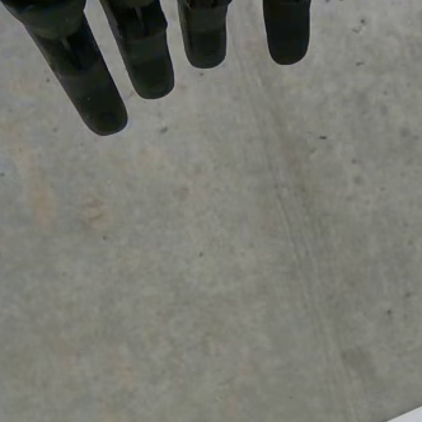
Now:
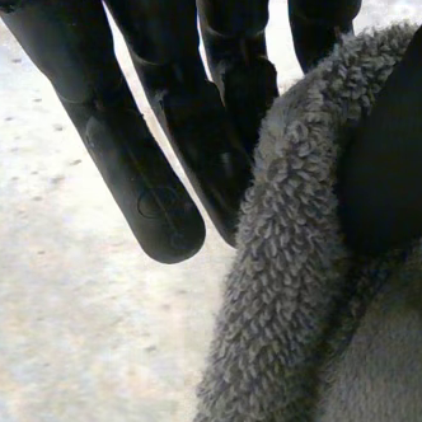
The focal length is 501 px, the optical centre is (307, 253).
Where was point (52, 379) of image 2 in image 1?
[61, 145]
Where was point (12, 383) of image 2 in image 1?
[20, 142]
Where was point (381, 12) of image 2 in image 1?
out of view
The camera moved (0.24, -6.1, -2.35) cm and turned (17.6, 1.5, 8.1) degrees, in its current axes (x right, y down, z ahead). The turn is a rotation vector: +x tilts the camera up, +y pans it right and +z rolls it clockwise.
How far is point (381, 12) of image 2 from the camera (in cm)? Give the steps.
In image 1: out of view, so can't triangulate
Depth by eye ≈ 101.7 cm
